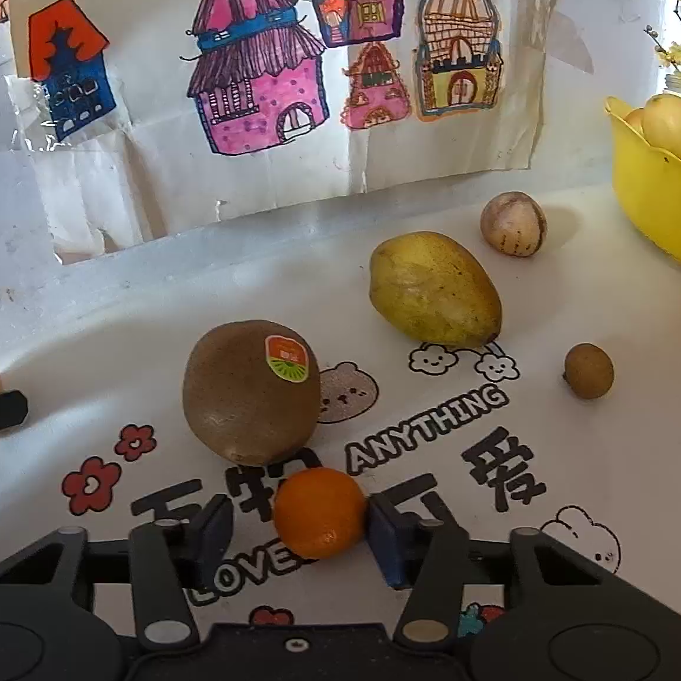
Which would a vertical shutter slit moving right-to-left across the frame expose first, the brown kiwi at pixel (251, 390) or the pale nut-like ball at pixel (513, 218)?
A) the brown kiwi B) the pale nut-like ball
B

If y grows downward from the top of the photo, does the brown kiwi have a bigger y than the pale nut-like ball at pixel (513, 218)?
A) no B) yes
B

To list the pale nut-like ball at pixel (513, 218) ahead of the brown kiwi when naming things across the image from one edge to the other, which edge, right or left, do you begin at?
A) left B) right
B

Could the robot's hand more easily wrap fully around the brown kiwi than around the tiny brown ball at pixel (587, 367)?
A) yes B) no
B

Suppose a life-size photo of the tiny brown ball at pixel (587, 367) is scaled to the real-world size of the brown kiwi. Does it get reduced?
A) yes B) no
B

As the camera sees it, on which side, left or right, is the tiny brown ball at pixel (587, 367) free to be touched without a sideways swipe also catching the orange at pixel (320, 507)?
A) right B) left
A

